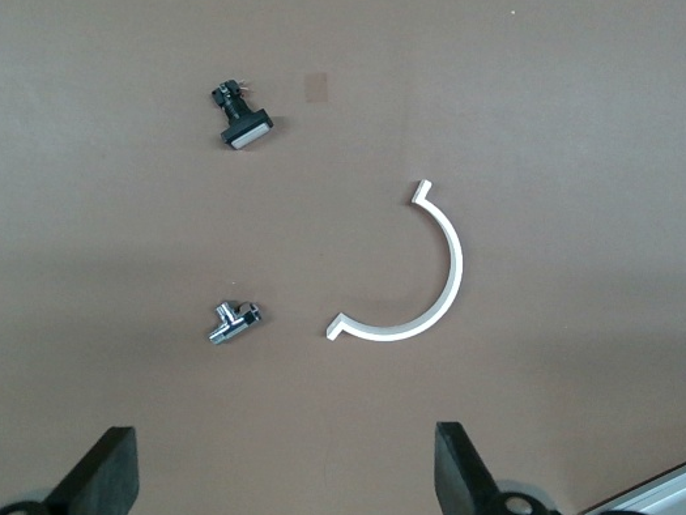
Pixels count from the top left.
Query: So how far away from us is the spot at 163,186 in this picture?
Result: 0.526 metres
Query: I'd like to know the distance between the spot at 456,218 and the spot at 269,80.
Result: 0.244 metres
Query: Depth to the spot at 269,80, please.
Result: 0.516 metres
Query: Could you estimate how far the spot at 186,475 is from the camera?
Result: 0.573 metres
Query: Could you estimate how far the spot at 456,218 is from the camera?
Result: 0.545 metres
Query: distance from camera to the spot at 618,268?
Result: 0.560 metres
